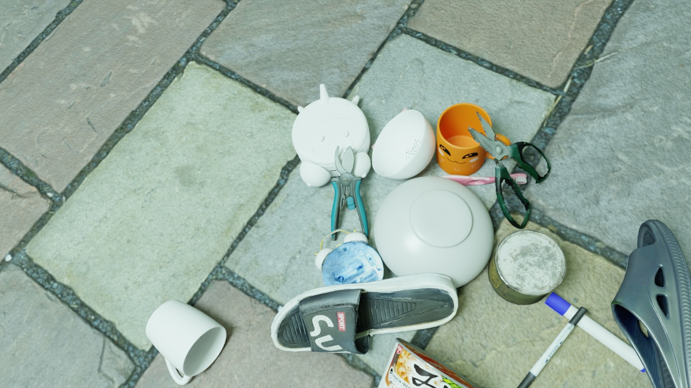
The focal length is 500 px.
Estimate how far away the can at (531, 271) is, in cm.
68.2
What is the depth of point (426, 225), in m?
0.679
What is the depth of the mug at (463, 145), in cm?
75.2
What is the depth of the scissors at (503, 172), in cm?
69.9
